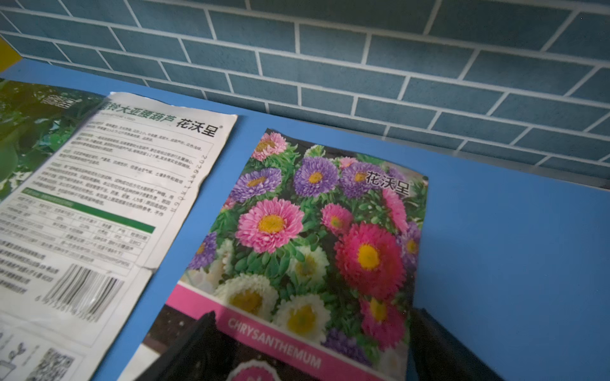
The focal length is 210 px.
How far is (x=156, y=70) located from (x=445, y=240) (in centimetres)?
49.2

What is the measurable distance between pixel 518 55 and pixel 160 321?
382 mm

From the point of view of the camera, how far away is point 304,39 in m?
0.28

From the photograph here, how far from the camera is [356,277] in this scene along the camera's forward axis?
11.1 cm

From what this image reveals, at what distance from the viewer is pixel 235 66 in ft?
1.11

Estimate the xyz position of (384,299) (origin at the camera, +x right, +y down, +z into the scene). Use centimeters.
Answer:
(3.8, 4.7, 10.6)

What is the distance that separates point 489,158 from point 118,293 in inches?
18.79

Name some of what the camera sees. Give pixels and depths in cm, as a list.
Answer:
- chrysanthemum seed bag (316,238): 11.9 cm

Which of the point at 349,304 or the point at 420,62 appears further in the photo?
the point at 420,62

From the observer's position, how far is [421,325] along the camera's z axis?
0.08m

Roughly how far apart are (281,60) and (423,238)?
11.91 inches

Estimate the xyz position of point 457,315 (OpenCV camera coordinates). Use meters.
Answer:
(0.073, 0.054, 0.105)

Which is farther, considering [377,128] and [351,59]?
[377,128]

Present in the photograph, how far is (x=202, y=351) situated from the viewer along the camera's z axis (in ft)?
0.29

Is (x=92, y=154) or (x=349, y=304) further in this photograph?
(x=92, y=154)

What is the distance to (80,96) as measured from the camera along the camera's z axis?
165 mm

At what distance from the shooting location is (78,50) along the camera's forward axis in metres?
0.38

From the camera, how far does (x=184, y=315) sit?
100mm
